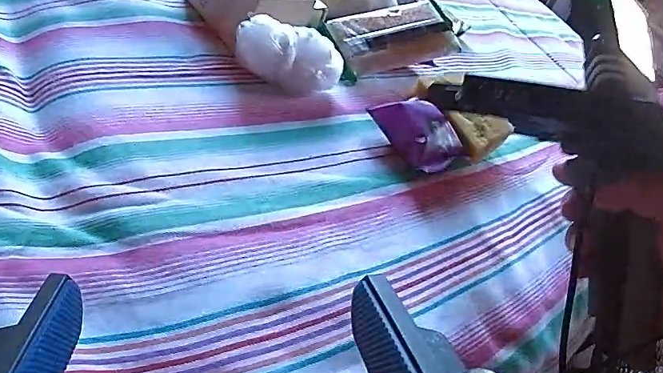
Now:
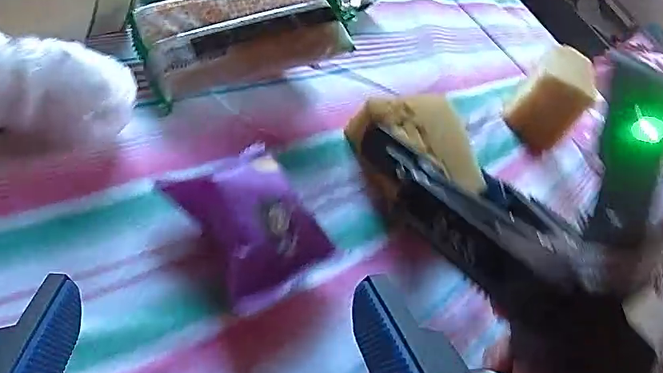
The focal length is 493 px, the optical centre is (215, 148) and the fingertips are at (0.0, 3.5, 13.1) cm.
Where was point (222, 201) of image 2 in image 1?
[407, 116]
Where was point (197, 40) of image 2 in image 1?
[369, 39]
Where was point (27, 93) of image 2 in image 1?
[289, 55]
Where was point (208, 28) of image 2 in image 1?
[374, 33]
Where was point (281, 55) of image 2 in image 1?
[418, 51]
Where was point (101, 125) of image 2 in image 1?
[325, 79]
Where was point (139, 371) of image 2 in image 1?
[367, 203]
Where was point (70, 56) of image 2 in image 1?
[312, 36]
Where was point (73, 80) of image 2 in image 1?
[314, 49]
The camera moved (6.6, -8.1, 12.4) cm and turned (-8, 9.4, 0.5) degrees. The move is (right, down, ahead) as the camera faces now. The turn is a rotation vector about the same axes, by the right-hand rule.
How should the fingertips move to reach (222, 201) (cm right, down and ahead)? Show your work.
Match in image 1: (407, 116)
Lens distortion: small
With the camera's turn undone = (407, 116) rotated by (8, -9.4, -0.5) degrees = (321, 48)
Disparity in y = 48 - 201 = -153 px
Pixels from centre = 48 - 148 = -100 px
Depth = (focal length · move down - pixels from centre · move ahead) / disparity = (493 · (-8.1) - (-100) · 12.4) / (-153) = (-3993.3 - (-1240)) / (-153) = -2753.3 / (-153) = 18.0 cm
Right of the camera = (x - centre x) · depth / focal length = (222 - 215) · 18.0 / 493 = 0.3 cm
Down from the camera = (y - centre y) · depth / focal length = (201 - 148) · 18.0 / 493 = 1.9 cm
From the fingertips = (right, down, depth) - fingertips = (0.3, 1.9, 18.0) - (0.0, 3.5, 13.1) = (0.3, -1.6, 4.9) cm
Between the fingers? no
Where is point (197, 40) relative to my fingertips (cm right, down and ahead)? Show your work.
Match in image 1: (369, 39)
Lens distortion: too large to triangulate
Estimated depth ≈ 22.8 cm
Right of the camera = (x - centre x) · depth / focal length = (197 - 215) · 22.8 / 493 = -0.8 cm
Down from the camera = (y - centre y) · depth / focal length = (40 - 148) · 22.8 / 493 = -5.0 cm
From the fingertips = (right, down, depth) - fingertips = (-0.8, -5.0, 22.8) - (0.0, 3.5, 13.1) = (-0.8, -8.5, 9.7) cm
Between the fingers? no
